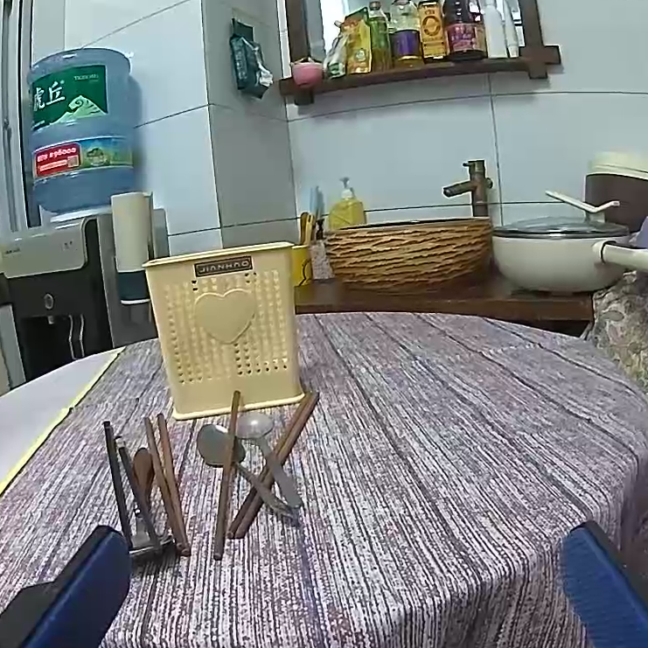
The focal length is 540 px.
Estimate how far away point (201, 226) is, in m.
1.212
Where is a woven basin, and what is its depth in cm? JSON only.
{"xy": [414, 254], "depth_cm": 103.9}
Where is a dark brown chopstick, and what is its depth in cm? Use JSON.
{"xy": [229, 467], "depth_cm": 38.5}
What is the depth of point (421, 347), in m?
0.695
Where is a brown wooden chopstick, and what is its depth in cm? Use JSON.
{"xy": [282, 447], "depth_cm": 42.7}
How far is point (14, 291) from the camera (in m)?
1.106
